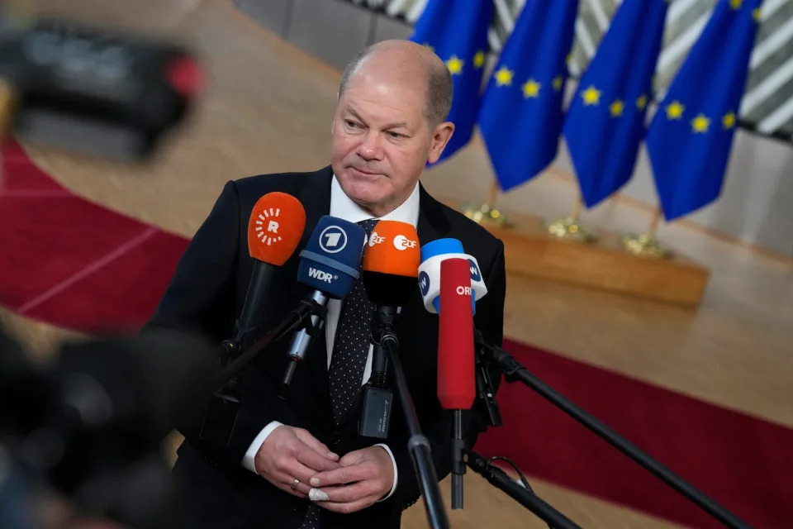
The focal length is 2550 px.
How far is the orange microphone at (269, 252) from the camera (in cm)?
349.5
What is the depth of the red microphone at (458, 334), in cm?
340.2
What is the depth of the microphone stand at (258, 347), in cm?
341.0
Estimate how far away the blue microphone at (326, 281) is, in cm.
352.9
